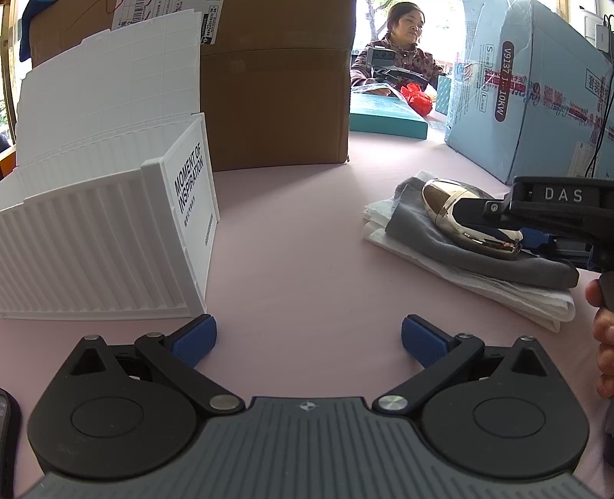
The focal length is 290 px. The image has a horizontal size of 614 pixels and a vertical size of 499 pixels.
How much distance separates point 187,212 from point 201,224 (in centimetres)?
3.5

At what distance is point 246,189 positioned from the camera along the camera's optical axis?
0.956 feet

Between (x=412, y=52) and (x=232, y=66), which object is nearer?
(x=232, y=66)

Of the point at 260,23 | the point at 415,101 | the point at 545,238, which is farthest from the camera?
the point at 415,101

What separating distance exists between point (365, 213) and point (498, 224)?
12.2 cm

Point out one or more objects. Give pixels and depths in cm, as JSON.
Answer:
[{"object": "labelled cardboard carton", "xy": [276, 88], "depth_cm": 27.5}, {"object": "taped blue shipping box", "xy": [529, 96], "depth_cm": 24.5}, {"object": "white box", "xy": [114, 230], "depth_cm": 11.6}, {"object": "pink-covered table", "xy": [291, 245], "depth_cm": 21.5}]

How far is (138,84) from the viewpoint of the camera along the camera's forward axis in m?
0.172

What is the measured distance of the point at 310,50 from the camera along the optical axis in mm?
251

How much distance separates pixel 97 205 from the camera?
0.106m

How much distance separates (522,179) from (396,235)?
0.323 feet

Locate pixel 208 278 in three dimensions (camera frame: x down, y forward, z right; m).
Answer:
(0.019, 0.186, -0.067)

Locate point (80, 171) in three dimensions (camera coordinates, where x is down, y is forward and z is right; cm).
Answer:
(-7.0, 18.9, -20.2)

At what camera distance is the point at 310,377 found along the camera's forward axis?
13.1cm

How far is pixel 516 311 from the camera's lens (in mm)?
156

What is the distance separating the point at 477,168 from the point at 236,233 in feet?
1.188

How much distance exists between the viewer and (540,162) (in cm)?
30.9

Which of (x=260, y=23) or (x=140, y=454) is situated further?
(x=260, y=23)

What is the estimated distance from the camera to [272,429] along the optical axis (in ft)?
0.168
